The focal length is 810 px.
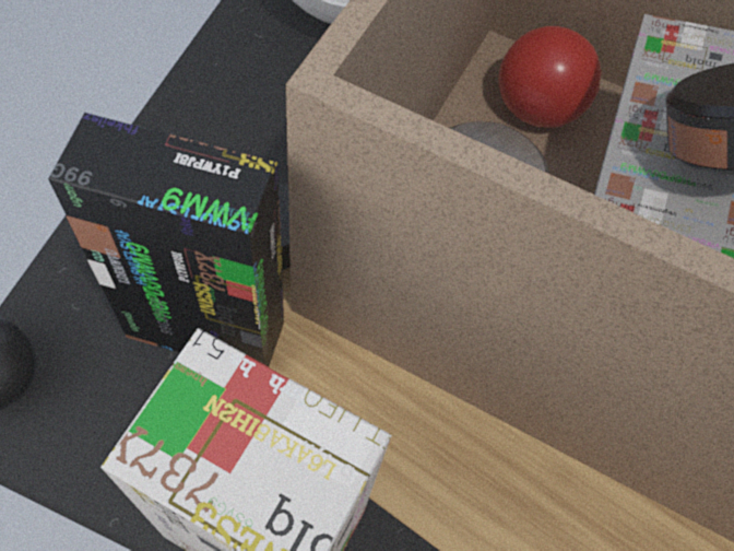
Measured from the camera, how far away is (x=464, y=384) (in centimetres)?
47.9

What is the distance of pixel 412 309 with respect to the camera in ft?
1.42

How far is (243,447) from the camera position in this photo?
0.31 meters

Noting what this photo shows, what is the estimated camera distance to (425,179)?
0.33 m

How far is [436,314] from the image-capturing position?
42.4cm

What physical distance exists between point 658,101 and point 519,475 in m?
0.23

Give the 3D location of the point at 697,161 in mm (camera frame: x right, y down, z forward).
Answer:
(166, -57, 411)

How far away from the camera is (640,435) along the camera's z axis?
42.2 centimetres

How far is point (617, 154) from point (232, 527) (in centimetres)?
29.9

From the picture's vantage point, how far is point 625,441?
436mm

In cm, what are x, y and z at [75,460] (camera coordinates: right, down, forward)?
(-17.1, 10.9, 46.7)

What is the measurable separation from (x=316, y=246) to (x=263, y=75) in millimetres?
230

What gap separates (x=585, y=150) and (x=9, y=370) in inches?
16.32

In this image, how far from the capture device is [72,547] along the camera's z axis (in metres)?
1.04

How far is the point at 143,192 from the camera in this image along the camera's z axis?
0.34 meters

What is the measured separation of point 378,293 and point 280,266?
5.6cm

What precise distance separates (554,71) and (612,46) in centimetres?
8.4

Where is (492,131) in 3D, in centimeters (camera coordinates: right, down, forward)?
(8.5, -9.7, 55.0)
